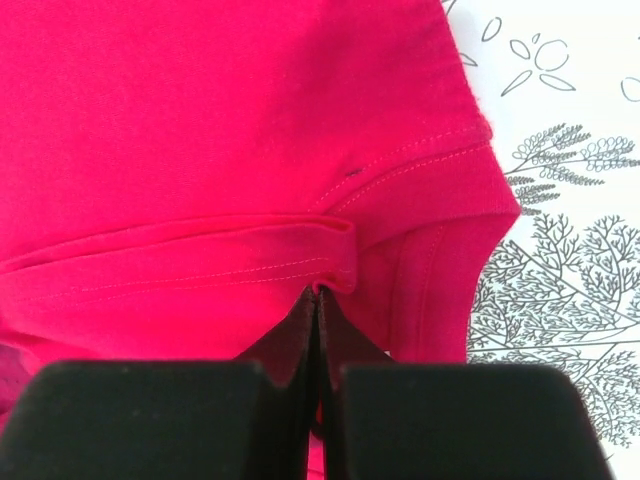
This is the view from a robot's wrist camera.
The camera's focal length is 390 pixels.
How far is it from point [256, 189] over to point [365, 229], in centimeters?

roughly 4.0 centimeters

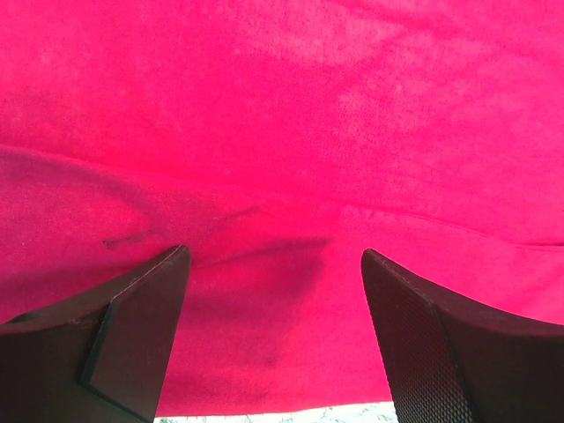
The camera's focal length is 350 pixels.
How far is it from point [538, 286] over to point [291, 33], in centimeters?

roughly 22.6 centimeters

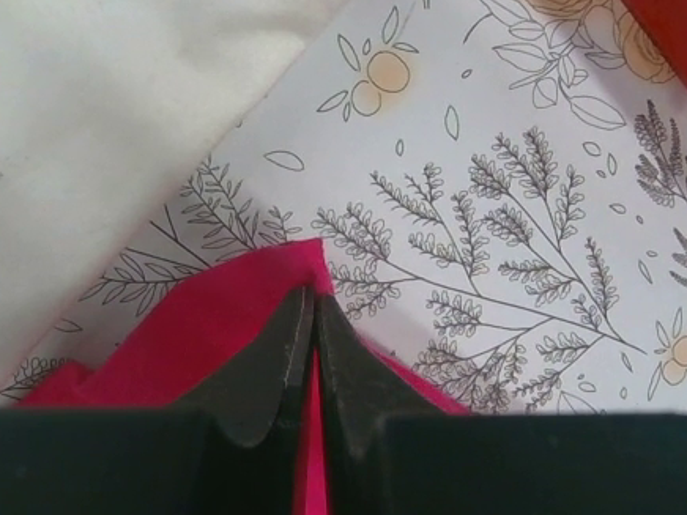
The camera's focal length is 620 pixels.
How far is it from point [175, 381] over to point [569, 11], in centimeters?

roughly 15.6 centimeters

